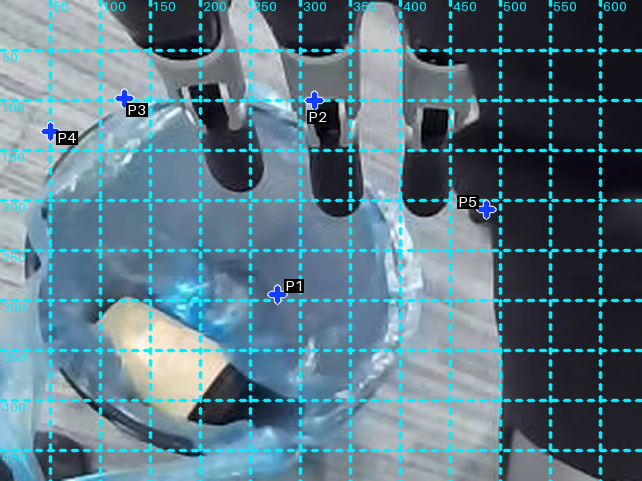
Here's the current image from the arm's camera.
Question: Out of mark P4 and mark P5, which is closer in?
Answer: mark P5

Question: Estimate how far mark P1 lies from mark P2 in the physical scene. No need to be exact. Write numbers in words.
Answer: forty-one centimetres

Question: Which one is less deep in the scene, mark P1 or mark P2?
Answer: mark P2

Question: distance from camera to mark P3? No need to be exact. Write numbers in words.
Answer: sixty-three centimetres

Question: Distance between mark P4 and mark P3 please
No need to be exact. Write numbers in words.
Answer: seven centimetres

